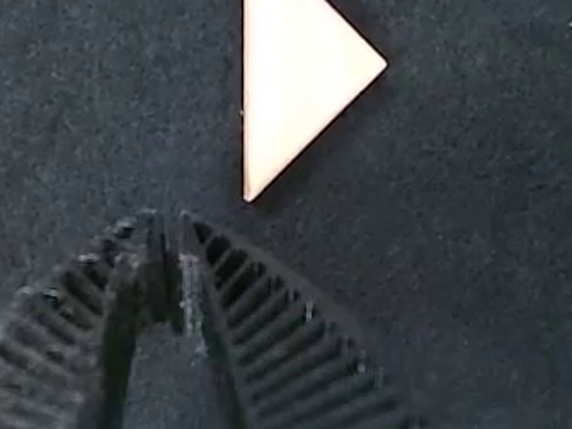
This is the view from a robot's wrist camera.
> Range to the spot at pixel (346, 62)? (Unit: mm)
The spot at pixel (346, 62) sits about 135 millimeters away.
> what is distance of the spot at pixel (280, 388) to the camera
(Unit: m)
I'd say 0.095 meters.
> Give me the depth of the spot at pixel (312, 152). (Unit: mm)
Roughly 146 millimeters from the viewpoint.
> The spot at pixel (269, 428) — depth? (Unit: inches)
Depth: 3.5 inches.
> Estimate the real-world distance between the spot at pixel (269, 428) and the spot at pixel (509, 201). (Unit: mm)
Around 81 millimeters, point to point.
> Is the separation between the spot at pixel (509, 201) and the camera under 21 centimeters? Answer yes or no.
yes
